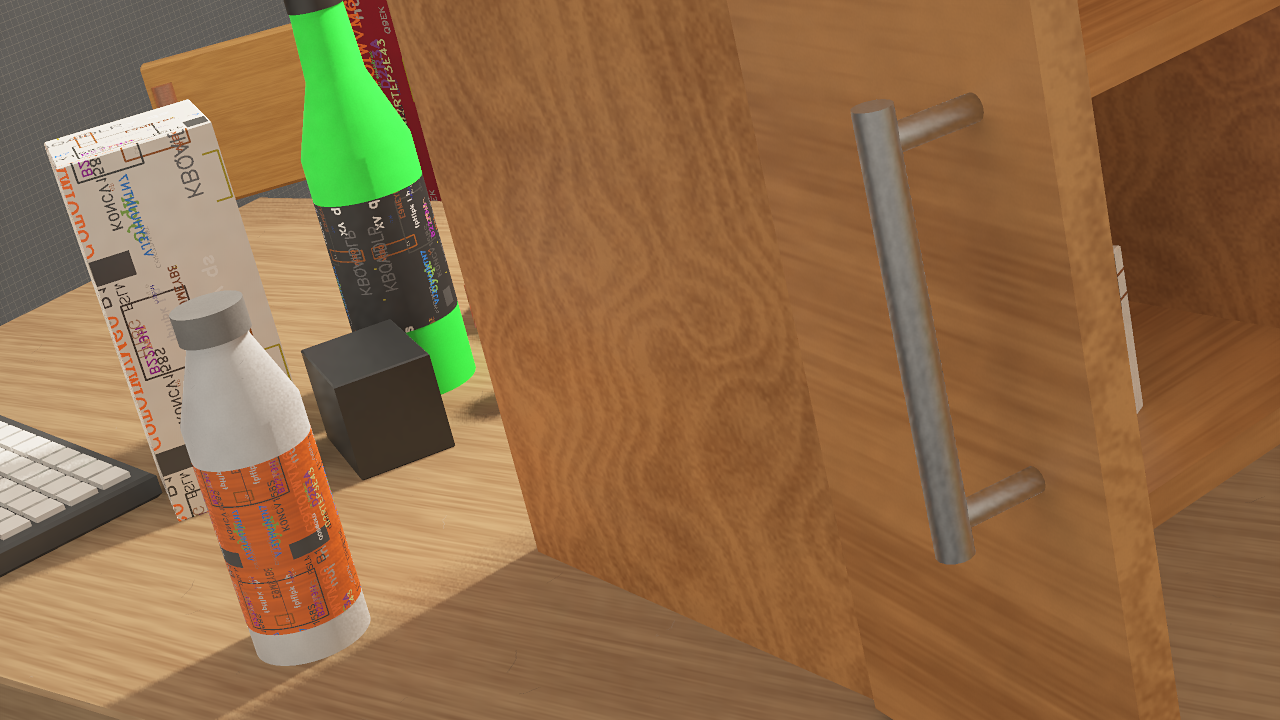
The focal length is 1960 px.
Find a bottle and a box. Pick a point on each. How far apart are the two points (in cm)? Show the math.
Bottle: pixel (373, 196), depth ≈ 101.9 cm
Box: pixel (378, 398), depth ≈ 96.9 cm
Offset in the image plane ≈ 10.5 cm
Depth offset = 101.9 − 96.9 = 5.0 cm
Total distance = √(offset in the image plane² + depth offset²) = √(10.5² + 5.0²) = 11.6 cm
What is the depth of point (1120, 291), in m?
0.798
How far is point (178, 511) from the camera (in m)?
0.979
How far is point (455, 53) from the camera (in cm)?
74.5
